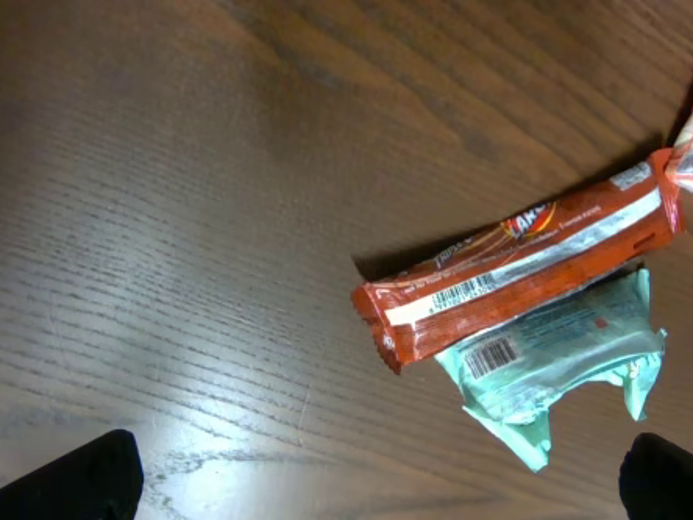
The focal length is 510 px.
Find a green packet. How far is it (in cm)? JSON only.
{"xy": [584, 341], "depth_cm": 24.4}
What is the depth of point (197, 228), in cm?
22.6
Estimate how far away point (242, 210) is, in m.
0.227
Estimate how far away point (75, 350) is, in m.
0.231
